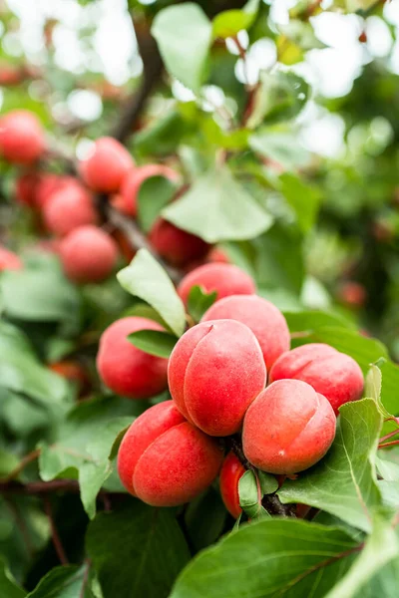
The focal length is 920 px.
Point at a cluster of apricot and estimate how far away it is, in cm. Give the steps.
Position in the image: (224, 395)
Opposite edges: (125, 435), (346, 355)
Size in pixels = √((346 - 125)² + (435 - 355)²) = 235 px
Physical size ≈ 10.3 cm
Depth = focal length × physical size / size in pixels = 920 × 10.3 / 235 = 40.3 cm
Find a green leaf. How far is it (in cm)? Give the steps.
Position in the image: (344, 469)
Opposite edges: (327, 511), (372, 401)
Size in pixels = √((372 - 327)² + (511 - 401)²) = 119 px
Physical size ≈ 4.9 cm
Depth = focal length × physical size / size in pixels = 920 × 4.9 / 119 = 37.9 cm
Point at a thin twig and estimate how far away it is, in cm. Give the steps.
Position in the image: (55, 532)
Opposite edges: (44, 496), (64, 564)
Size in pixels = √((64 - 44)² + (564 - 496)²) = 71 px
Physical size ≈ 3.8 cm
Depth = focal length × physical size / size in pixels = 920 × 3.8 / 71 = 49.2 cm
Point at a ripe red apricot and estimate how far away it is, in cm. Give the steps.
Position in the image: (216, 375)
Opposite edges: (209, 435), (223, 320)
Size in pixels = √((223 - 209)² + (435 - 320)²) = 116 px
Physical size ≈ 5.0 cm
Depth = focal length × physical size / size in pixels = 920 × 5.0 / 116 = 39.7 cm
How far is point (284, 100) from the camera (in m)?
0.600
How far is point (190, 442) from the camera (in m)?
0.403
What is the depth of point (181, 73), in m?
0.560
